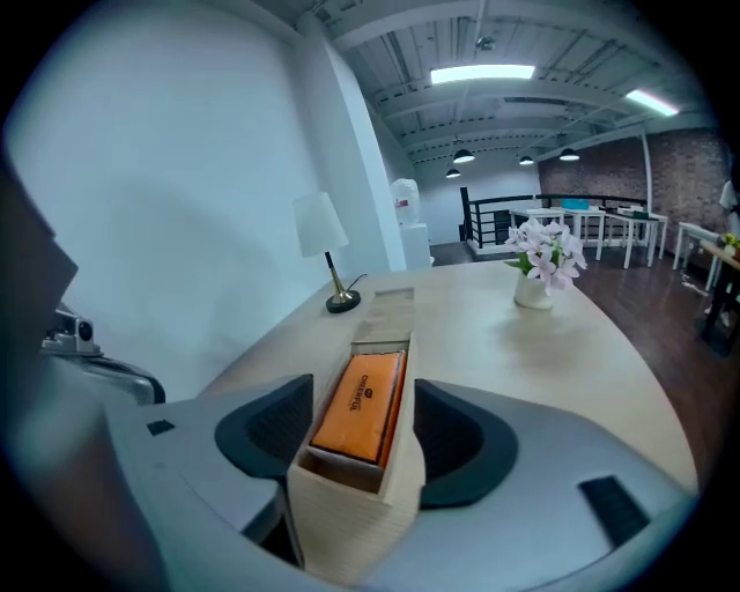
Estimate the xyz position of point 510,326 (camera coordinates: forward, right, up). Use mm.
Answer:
(316, 311, -73)

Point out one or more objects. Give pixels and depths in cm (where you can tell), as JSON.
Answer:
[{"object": "container", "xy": [360, 510]}, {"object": "tissue pack", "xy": [367, 400], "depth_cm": 18.7}]

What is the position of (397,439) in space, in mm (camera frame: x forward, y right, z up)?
(138, 28, -142)

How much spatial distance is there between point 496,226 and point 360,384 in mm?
3839

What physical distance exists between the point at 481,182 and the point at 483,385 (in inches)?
227.34

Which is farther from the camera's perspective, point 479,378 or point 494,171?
point 494,171

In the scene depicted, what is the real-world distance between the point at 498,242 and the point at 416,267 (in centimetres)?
237.7

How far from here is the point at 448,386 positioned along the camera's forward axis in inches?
3.04

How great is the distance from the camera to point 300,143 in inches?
29.30

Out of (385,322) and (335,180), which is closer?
(385,322)

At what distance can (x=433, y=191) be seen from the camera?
4.645 meters

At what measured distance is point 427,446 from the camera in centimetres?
7.2

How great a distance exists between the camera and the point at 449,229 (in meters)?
4.799

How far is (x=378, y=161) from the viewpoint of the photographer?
45.77 inches

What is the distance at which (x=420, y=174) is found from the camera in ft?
15.050

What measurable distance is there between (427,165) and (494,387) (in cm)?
602.7

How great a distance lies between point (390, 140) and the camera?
2963 mm

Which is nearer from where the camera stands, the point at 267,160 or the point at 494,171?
the point at 267,160
